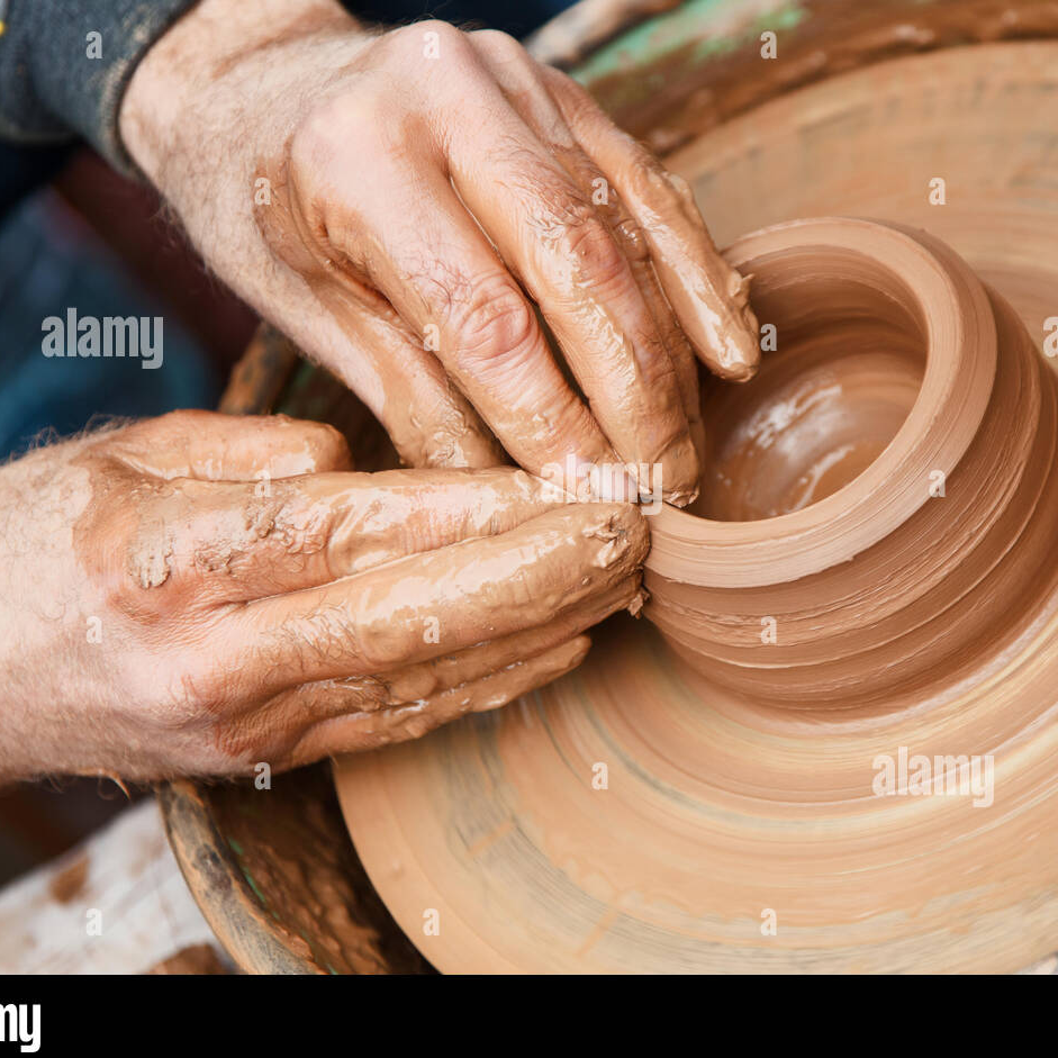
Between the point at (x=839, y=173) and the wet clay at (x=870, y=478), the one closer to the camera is the wet clay at (x=870, y=478).
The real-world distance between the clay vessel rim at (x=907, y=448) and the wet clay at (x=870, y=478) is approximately 0.9 centimetres.
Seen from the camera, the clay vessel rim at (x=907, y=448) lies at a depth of 31.3 centimetres.
